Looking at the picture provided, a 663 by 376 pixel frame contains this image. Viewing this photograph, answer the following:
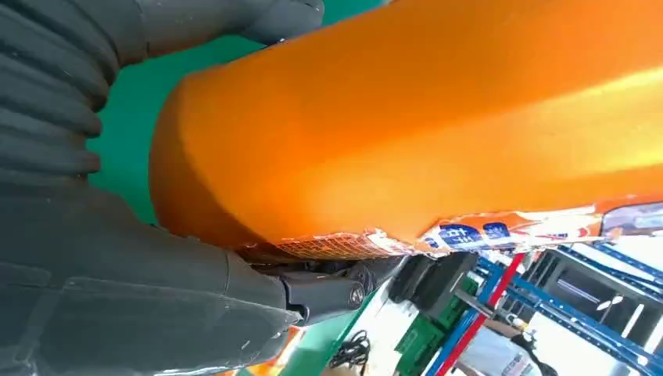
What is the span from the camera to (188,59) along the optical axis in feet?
0.881

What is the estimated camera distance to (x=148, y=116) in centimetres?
26.5

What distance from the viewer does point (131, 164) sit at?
27.4cm

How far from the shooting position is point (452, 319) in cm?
222.9

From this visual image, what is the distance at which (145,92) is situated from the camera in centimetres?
25.6

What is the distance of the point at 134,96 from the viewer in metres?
0.252

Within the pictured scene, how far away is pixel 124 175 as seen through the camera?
27.3cm

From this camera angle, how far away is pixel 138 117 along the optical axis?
0.261 m
